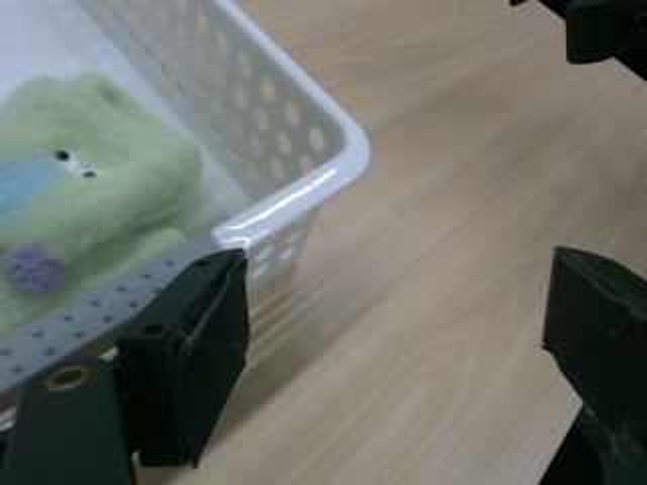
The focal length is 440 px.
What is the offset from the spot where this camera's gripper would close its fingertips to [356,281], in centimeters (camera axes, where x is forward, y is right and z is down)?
(10.4, -0.3, 1.2)

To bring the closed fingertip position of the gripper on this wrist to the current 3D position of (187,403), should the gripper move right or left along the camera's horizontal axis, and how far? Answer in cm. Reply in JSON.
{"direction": "left", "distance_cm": 4.1}

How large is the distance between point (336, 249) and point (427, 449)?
0.101 m

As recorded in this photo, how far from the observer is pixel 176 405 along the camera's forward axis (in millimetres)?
67

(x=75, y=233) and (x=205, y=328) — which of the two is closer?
(x=205, y=328)

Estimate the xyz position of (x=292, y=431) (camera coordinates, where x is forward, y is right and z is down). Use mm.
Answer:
(173, -12, 74)

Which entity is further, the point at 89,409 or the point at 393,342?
the point at 393,342

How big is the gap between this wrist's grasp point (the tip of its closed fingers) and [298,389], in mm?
93

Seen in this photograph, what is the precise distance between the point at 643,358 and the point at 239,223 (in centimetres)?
9.5

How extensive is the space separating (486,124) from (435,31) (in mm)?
108

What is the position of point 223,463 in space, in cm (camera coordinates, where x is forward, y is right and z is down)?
(16.3, -3.6, 8.1)

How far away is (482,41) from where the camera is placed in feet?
1.213

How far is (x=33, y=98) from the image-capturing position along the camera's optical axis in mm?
172

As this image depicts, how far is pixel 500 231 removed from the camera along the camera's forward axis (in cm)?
25.6

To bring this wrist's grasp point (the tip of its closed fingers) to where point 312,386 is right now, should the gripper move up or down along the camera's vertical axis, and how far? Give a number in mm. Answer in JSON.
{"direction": "down", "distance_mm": 53}

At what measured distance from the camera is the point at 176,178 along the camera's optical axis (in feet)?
0.570

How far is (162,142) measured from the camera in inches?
6.98

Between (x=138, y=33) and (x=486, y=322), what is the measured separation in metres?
0.233

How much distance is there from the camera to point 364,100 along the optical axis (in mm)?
292

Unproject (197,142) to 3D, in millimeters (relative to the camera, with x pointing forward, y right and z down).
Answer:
(233, -65, -52)

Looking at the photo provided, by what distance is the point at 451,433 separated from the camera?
186mm

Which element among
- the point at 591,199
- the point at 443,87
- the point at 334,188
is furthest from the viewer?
the point at 443,87

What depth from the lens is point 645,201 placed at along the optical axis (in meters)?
0.306

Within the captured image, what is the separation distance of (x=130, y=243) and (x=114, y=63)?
5.60 inches

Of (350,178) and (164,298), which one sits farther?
(350,178)

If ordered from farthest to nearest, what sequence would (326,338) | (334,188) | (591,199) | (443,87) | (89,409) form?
(443,87)
(591,199)
(326,338)
(334,188)
(89,409)
